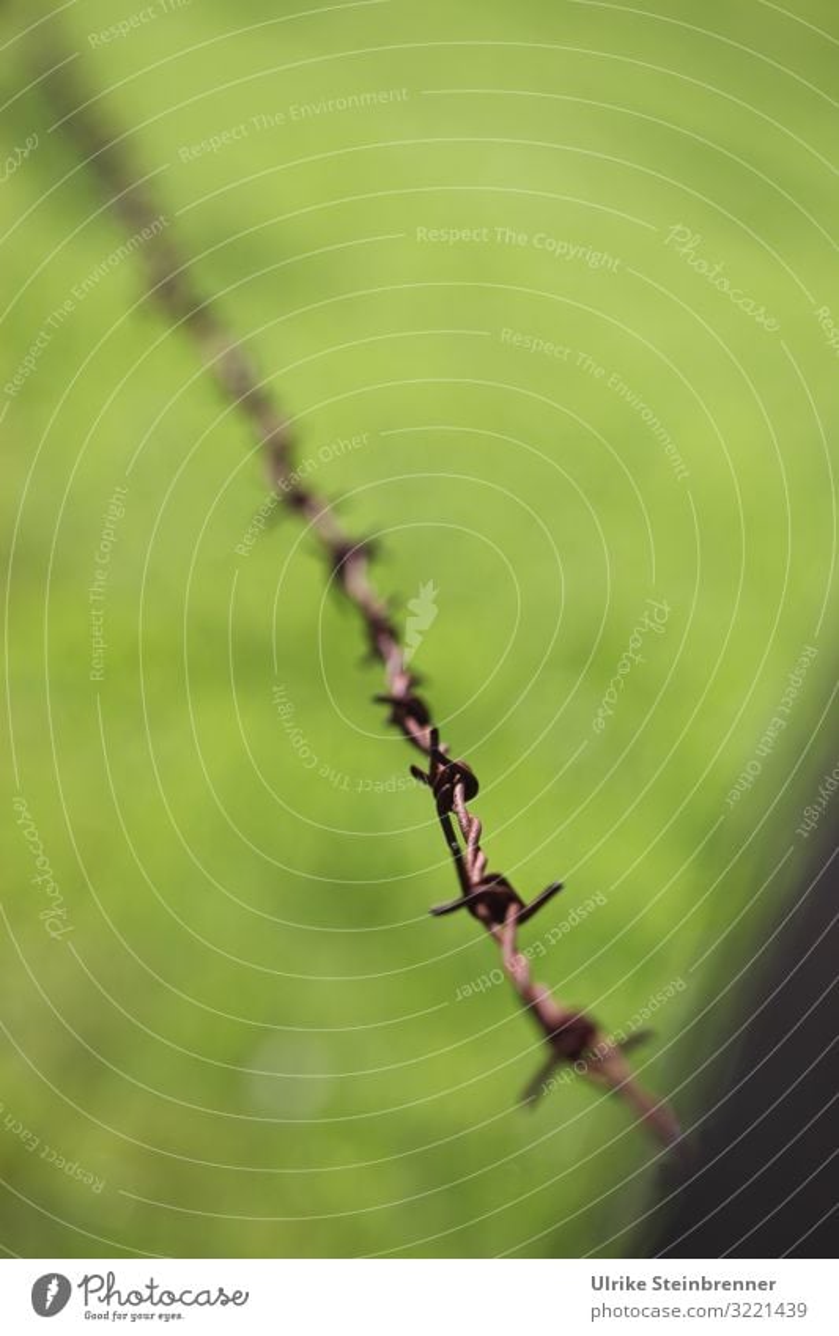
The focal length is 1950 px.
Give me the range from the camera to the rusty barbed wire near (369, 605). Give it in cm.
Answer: Approx. 61.0 cm.
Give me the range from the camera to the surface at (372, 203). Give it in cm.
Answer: Approx. 71.9 cm.
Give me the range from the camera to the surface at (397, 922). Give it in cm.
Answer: Approx. 61.1 cm.
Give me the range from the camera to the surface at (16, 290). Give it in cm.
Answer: Approx. 66.6 cm.
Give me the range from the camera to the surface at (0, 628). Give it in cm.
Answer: Approx. 64.0 cm.
